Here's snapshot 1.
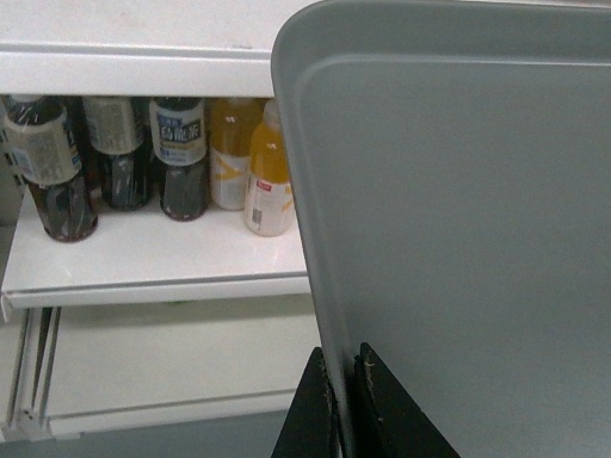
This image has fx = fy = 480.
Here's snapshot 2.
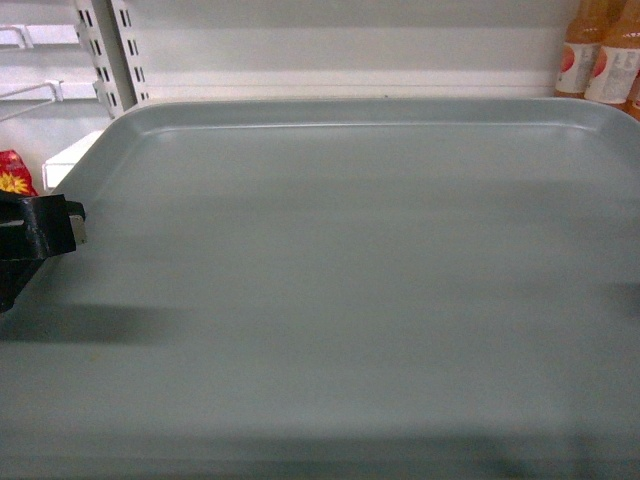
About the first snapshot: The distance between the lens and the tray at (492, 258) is one hundred twenty-four millimetres.
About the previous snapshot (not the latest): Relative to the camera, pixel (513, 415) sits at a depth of one hundred one millimetres.
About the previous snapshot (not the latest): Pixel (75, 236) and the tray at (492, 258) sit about five hundred ninety-one millimetres from each other.
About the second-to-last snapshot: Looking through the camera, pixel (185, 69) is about three hundred seventy-eight millimetres away.
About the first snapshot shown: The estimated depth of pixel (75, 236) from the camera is six hundred seven millimetres.
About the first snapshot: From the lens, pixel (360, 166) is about one hundred thirty-four millimetres away.
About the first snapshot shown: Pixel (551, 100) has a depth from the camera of one hundred sixty-five millimetres.
